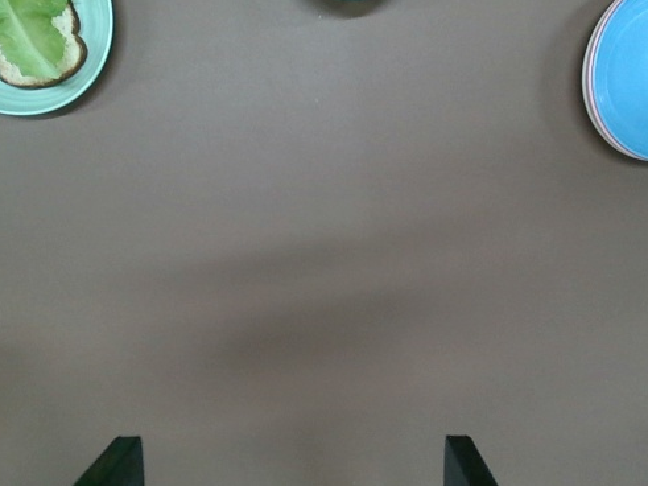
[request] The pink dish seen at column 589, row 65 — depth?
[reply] About 545 mm from the camera.
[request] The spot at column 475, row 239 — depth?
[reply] About 600 mm from the camera.
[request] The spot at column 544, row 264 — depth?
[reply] About 611 mm from the camera.
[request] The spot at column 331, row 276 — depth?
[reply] About 599 mm from the camera.
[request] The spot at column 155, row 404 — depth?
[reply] About 620 mm from the camera.
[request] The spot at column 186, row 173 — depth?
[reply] About 564 mm from the camera.
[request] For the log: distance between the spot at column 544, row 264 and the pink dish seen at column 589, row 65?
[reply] About 227 mm.
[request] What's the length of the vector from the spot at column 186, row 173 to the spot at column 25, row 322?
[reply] The distance is about 259 mm.
